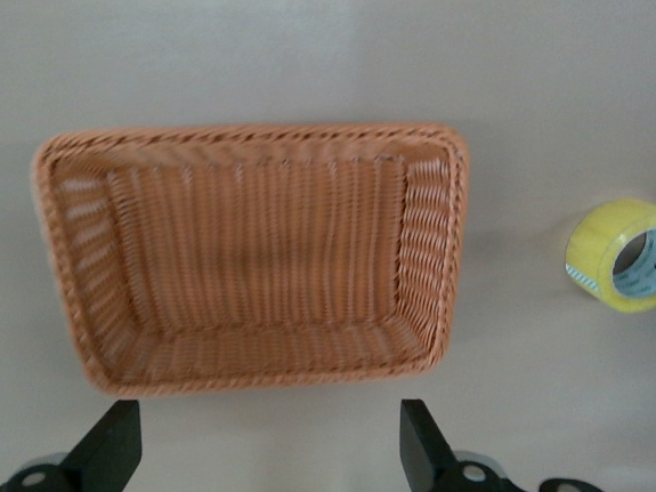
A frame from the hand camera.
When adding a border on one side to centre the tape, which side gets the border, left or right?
Right
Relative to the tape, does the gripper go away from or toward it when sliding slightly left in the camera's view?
Away from
